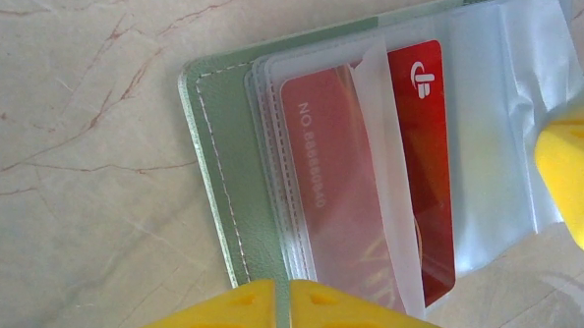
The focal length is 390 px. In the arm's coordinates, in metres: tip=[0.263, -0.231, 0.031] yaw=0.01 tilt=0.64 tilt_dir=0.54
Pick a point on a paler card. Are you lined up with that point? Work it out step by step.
Paler card: pixel (329, 201)
Going straight down, the gripper lands at: (252, 275)
Offset right in the image ≈ 0.015 m
Offset up in the image ≈ 0.021 m
Image right, in the arm's axes = (cos(yaw), sin(yaw)) = (cos(0.01), sin(0.01)) = (1.000, 0.010)
Image up, in the arm's axes = (-sin(yaw), cos(yaw)) = (-0.010, 1.000)
Move = offset right * image right + offset up * image up = 0.015 * (1.000, 0.010) + 0.021 * (-0.010, 1.000) = (0.015, 0.021) m
Goal = tip + move = (0.263, -0.231) + (0.015, 0.021) = (0.278, -0.210) m
Distance to move = sqrt(0.015^2 + 0.021^2) = 0.026 m
Lined up (within 0.02 m)? 0.026 >= 0.02, so no
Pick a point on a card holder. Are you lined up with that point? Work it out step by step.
Card holder: pixel (221, 172)
Going straight down, the gripper lands at: (252, 275)
Offset right in the image ≈ -0.011 m
Offset up in the image ≈ 0.030 m
Image right, in the arm's axes = (cos(yaw), sin(yaw)) = (cos(0.01), sin(0.01)) = (1.000, 0.010)
Image up, in the arm's axes = (-sin(yaw), cos(yaw)) = (-0.010, 1.000)
Move = offset right * image right + offset up * image up = -0.011 * (1.000, 0.010) + 0.030 * (-0.010, 1.000) = (-0.011, 0.030) m
Goal = tip + move = (0.263, -0.231) + (-0.011, 0.030) = (0.252, -0.201) m
Distance to move = sqrt((-0.011)^2 + 0.030^2) = 0.032 m
Lined up (within 0.02 m)? 0.032 >= 0.02, so no
